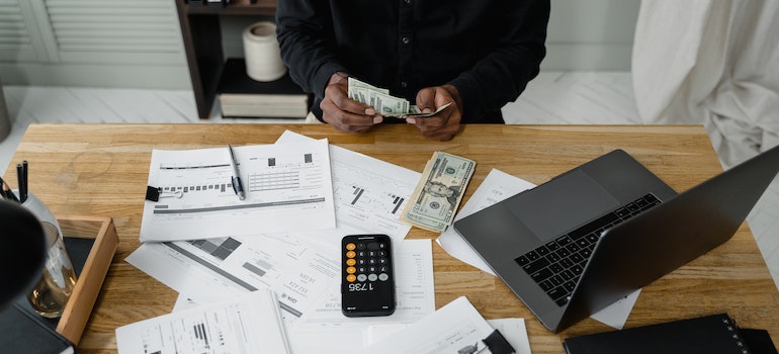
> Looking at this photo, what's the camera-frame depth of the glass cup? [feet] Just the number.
4.5
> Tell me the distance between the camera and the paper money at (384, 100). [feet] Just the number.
5.3
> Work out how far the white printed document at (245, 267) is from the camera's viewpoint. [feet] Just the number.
4.8
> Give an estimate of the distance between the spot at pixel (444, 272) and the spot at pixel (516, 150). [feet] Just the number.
1.0
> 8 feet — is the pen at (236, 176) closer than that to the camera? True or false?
true
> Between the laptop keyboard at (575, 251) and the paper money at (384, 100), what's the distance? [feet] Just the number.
1.2
